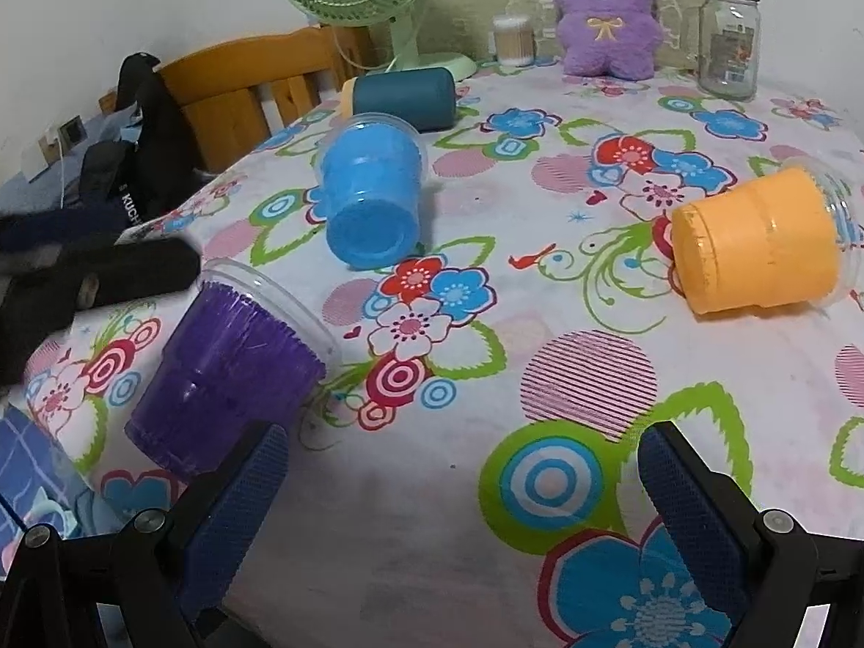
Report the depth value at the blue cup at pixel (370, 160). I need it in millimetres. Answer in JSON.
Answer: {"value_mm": 247}
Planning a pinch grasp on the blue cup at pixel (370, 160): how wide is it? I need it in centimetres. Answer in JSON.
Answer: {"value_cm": 5.8}
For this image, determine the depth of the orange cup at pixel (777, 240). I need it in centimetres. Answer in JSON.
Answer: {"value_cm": 15.9}
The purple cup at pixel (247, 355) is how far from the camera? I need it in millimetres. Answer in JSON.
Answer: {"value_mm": 150}
